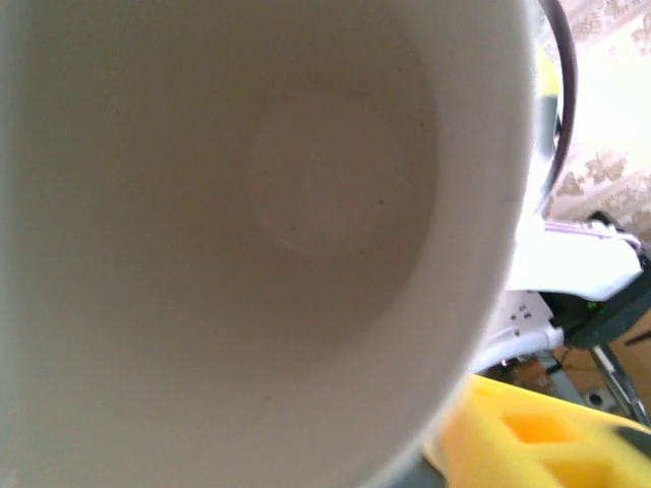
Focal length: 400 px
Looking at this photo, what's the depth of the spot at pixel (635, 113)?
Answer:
63.1 cm
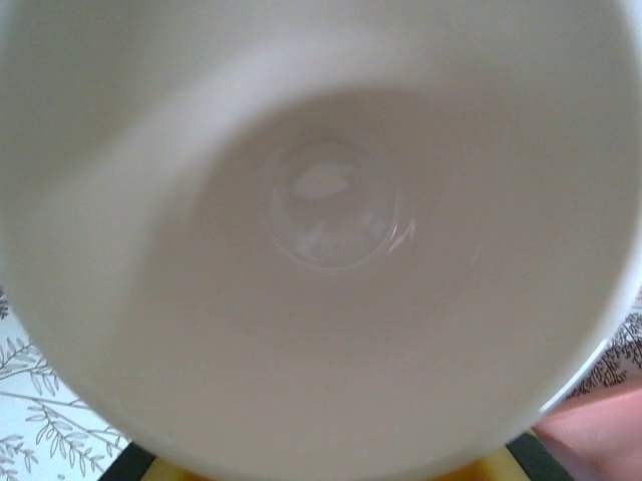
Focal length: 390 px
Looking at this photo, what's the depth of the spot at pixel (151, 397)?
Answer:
5.2 cm
